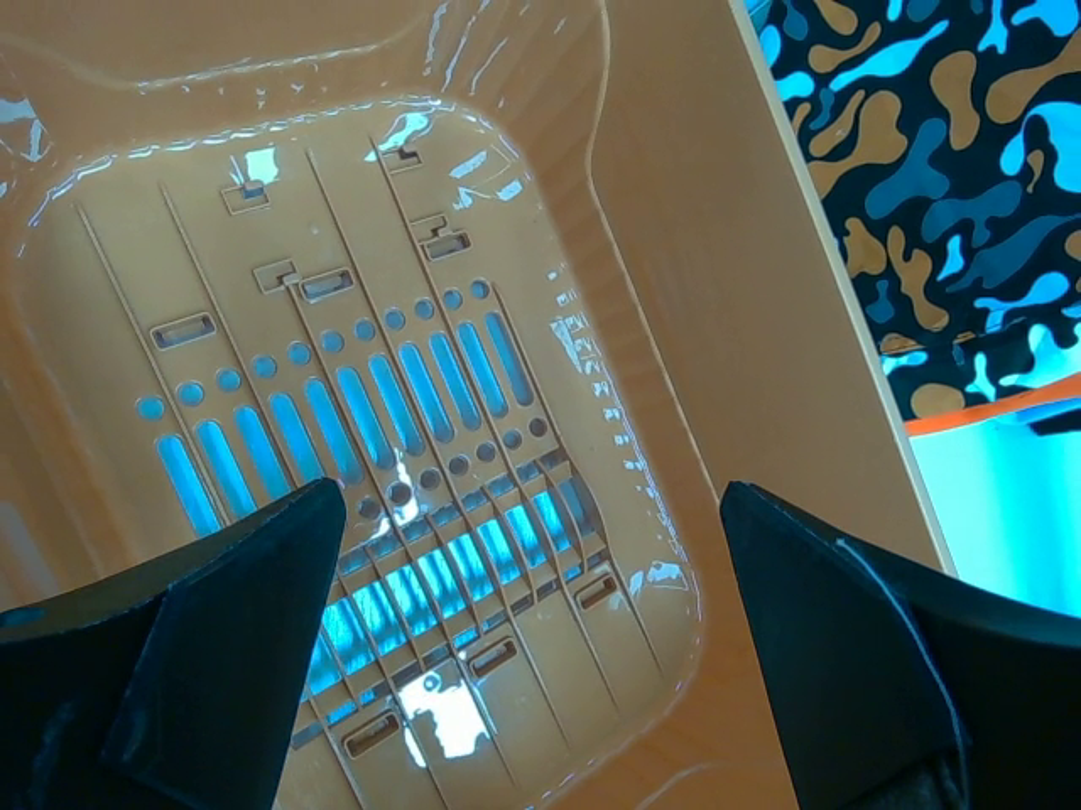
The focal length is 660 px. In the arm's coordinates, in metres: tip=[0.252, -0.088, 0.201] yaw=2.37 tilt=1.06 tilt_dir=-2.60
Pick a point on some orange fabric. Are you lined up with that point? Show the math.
Orange fabric: at (943, 421)
Going straight down, the gripper lands at: (380, 495)
Error right in the picture ≈ 0.274 m
Error up in the picture ≈ 0.044 m
Picture right, in the arm's axes = (cos(yaw), sin(yaw)) = (cos(2.37), sin(2.37)) = (-0.717, 0.697)
Picture up, in the arm's axes = (-sin(yaw), cos(yaw)) = (-0.697, -0.717)
Move = error right · picture right + error up · picture up = 0.274 · (-0.717, 0.697) + 0.044 · (-0.697, -0.717) = (-0.227, 0.159) m
Goal = tip + move = (0.252, -0.088) + (-0.227, 0.159) = (0.025, 0.071) m
Distance to move = √((-0.227)² + 0.159²) = 0.277 m
Lined up (within 0.02 m)? 0.277 ≥ 0.02, so no
